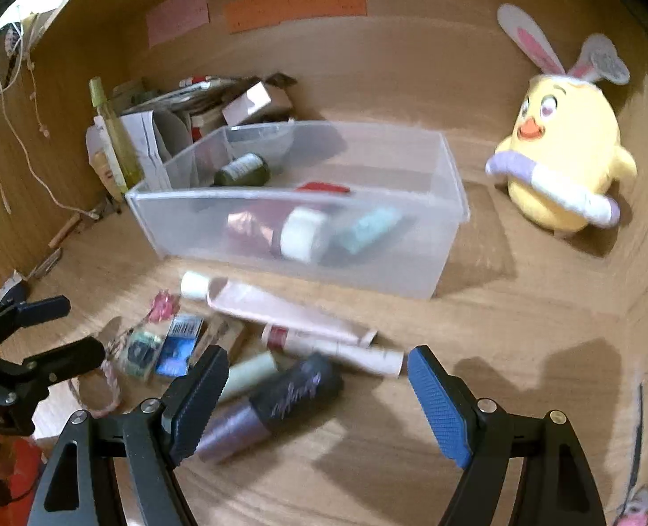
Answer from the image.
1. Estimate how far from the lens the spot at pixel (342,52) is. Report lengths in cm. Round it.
29 centimeters
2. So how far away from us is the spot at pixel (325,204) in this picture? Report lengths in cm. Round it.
15 centimeters
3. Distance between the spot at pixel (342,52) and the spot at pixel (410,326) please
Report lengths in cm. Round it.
35 centimeters
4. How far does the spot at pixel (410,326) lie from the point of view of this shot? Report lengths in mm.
170 millimeters
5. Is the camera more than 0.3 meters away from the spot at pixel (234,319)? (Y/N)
N
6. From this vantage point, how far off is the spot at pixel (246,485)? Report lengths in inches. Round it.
4 inches
